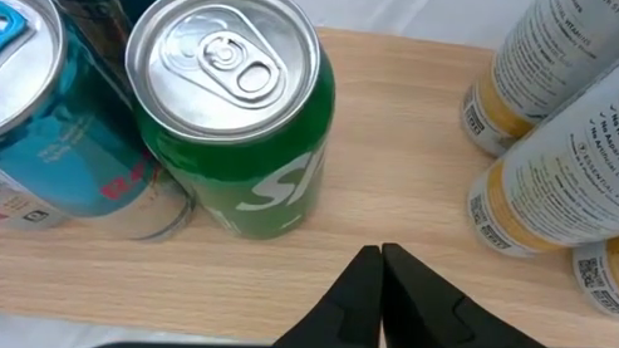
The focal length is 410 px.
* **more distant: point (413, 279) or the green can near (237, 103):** green can near (237, 103)
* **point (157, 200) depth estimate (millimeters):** 180
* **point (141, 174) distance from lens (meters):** 0.156
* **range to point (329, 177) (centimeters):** 23.5
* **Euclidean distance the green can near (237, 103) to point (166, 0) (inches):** 1.6
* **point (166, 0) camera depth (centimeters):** 12.2
